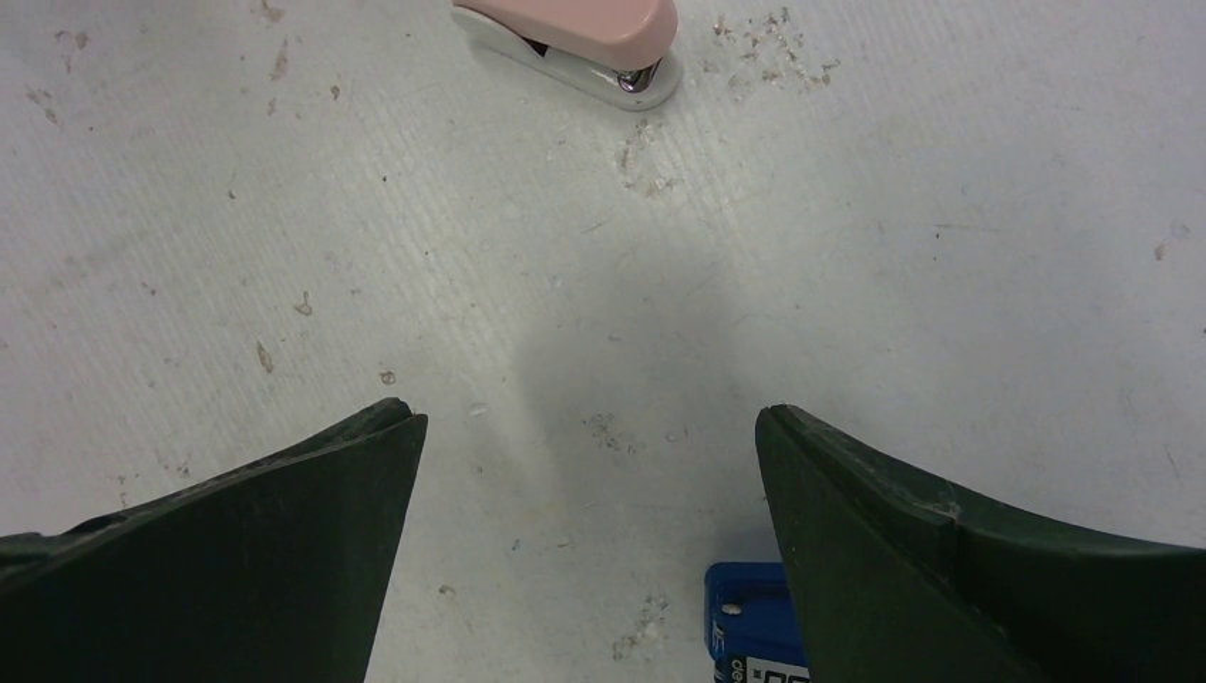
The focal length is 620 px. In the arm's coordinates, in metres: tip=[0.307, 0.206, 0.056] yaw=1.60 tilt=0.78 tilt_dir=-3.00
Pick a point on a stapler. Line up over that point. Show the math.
Stapler: at (592, 43)
Spot straight below the gripper: (606, 380)
Gap right in the image ≈ 0.001 m
Gap up in the image ≈ 0.090 m
Image right, in the arm's axes = (cos(yaw), sin(yaw)) = (cos(1.60), sin(1.60)) = (-0.029, 1.000)
Image up, in the arm's axes = (-sin(yaw), cos(yaw)) = (-1.000, -0.029)
Move = gap right × image right + gap up × image up = 0.001 × (-0.029, 1.000) + 0.090 × (-1.000, -0.029) = (-0.090, -0.002) m
New position = tip + move = (0.307, 0.206) + (-0.090, -0.002) = (0.217, 0.204) m
Distance to move = √((-0.090)² + (-0.002)²) = 0.090 m
Already lined up (within 0.02 m)? 0.090 ≥ 0.02, so no
